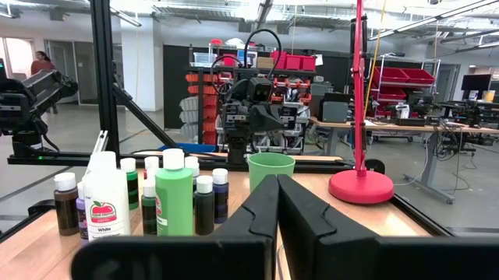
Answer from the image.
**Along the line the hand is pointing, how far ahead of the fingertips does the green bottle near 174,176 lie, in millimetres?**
193

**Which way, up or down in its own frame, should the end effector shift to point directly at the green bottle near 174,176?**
down

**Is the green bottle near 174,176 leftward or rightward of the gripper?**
left

